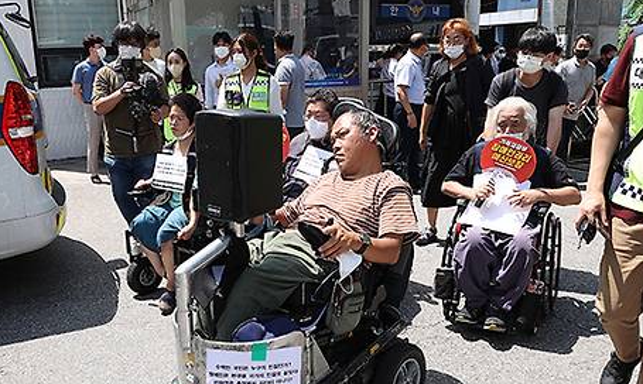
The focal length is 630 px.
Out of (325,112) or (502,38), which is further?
(502,38)

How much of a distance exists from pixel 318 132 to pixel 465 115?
142cm

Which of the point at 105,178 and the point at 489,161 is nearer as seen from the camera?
the point at 489,161

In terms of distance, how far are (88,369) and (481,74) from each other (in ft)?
11.6

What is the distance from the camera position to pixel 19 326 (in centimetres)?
401

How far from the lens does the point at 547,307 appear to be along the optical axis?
3.97 meters

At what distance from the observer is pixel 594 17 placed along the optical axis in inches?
389

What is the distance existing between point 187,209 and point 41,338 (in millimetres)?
1138

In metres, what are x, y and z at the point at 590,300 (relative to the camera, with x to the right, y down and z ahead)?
(1.88, 0.76, 4.24)

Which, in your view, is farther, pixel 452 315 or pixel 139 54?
pixel 139 54

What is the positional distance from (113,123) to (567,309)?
11.8 feet

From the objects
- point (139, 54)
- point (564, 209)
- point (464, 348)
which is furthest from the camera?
point (564, 209)

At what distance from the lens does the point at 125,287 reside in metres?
4.66

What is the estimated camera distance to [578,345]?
359 cm

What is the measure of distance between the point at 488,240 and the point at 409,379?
1.12 metres

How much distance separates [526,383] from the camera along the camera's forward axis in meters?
3.19

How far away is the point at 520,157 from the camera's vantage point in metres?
3.67

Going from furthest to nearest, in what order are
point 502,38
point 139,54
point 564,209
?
point 502,38
point 564,209
point 139,54

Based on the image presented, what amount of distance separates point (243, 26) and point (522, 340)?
695 cm

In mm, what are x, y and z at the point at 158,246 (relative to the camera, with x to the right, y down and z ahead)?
(-1050, 354, 4143)

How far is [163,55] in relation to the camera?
30.6ft

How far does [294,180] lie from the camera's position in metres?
4.06

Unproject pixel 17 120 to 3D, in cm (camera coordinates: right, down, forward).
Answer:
(-185, -43, 397)
